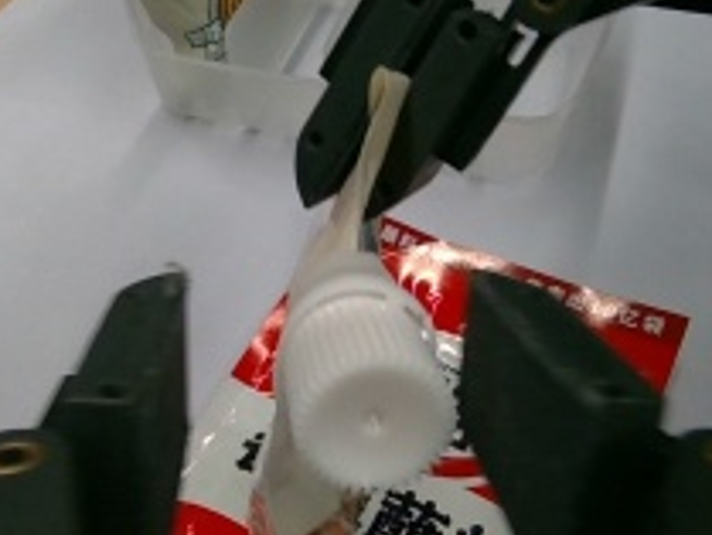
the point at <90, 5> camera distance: 48 cm.
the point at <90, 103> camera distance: 42 cm.
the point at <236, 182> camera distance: 38 cm.
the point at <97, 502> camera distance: 7 cm.
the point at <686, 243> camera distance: 36 cm.
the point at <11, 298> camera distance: 33 cm.
